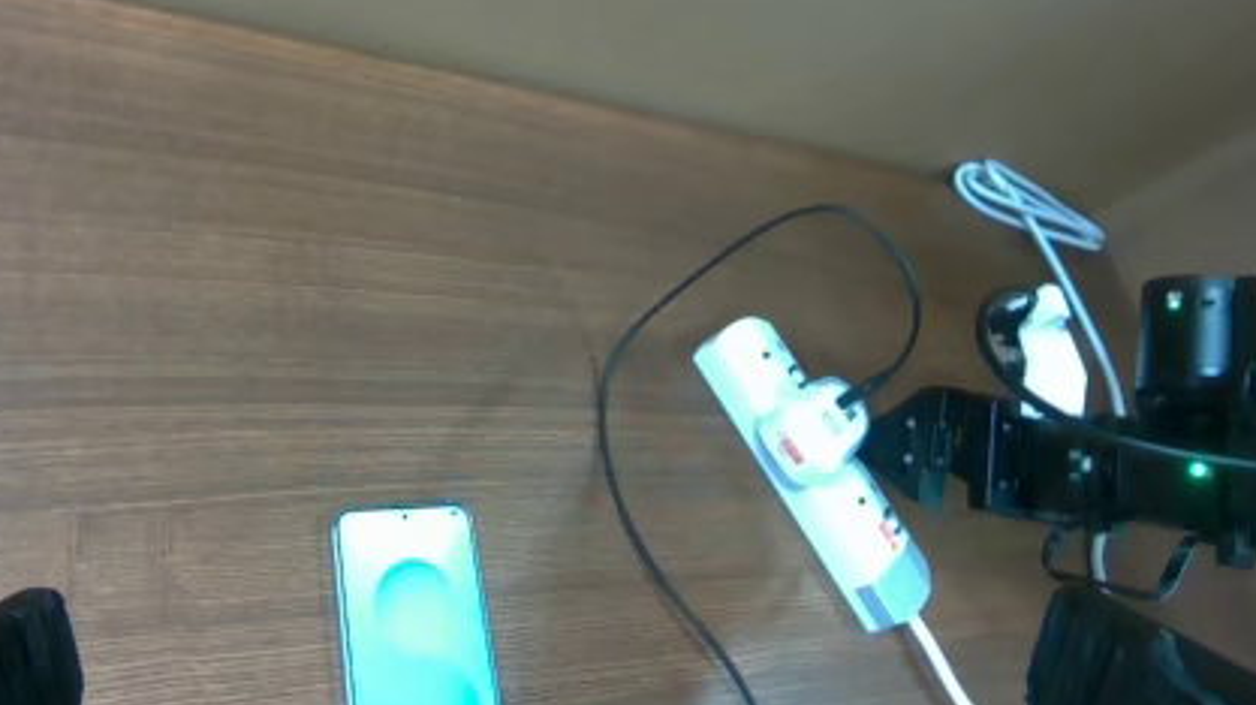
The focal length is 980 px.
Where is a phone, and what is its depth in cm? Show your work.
Location: (420, 664)
Endpoints: (345, 679), (492, 662)
Apparent span = sqrt((492 - 345)^2 + (679 - 662)^2) = 148 px
Real span: about 6.9 cm
Distance from the camera = focal length * real span / apparent span = 980 * 6.9 / 148 = 45.7 cm
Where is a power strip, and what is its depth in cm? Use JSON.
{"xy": [862, 543], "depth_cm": 59.2}
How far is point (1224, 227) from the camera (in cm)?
89.4
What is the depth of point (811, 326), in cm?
70.3
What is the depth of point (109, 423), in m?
0.429
